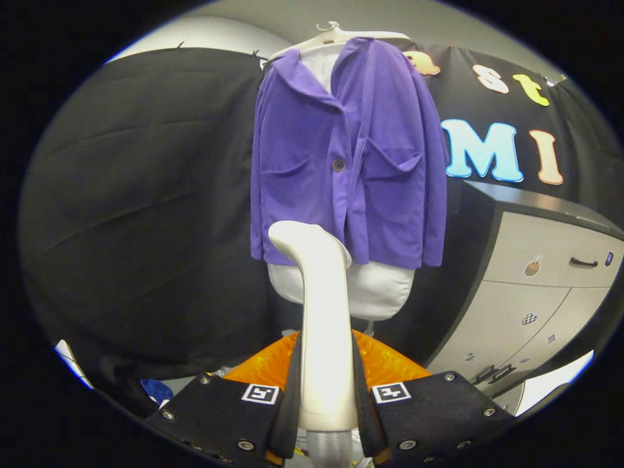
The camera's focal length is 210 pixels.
Need depth of pixel (397, 195) from the camera.
Answer:
Estimated at 31.2 centimeters.
Measure the white mannequin torso at (380, 289) to the purple jacket at (351, 156), straight line.
Answer:
Close to 26.8 centimeters.
How far is pixel (285, 268) to pixel (381, 233)?
Answer:
Straight line: 22.6 centimeters.
How long would a straight line from pixel (193, 142) to pixel (439, 136) be?
Answer:
Close to 88.7 centimeters.
From where this photo was taken, how far away is the white mannequin torso at (380, 289)?
Answer:
35.5 centimeters, roughly.
How far does the camera sit from the purple jacket at (351, 156)?
Answer:
About 32.0 centimeters from the camera.
Compared to pixel (381, 233), how much farther from the lens is pixel (193, 142)?
Answer:
About 39.1 centimeters.
Tell me the depth offset from pixel (368, 160) to pixel (202, 342).
Answer:
I'd say 60.0 centimeters.
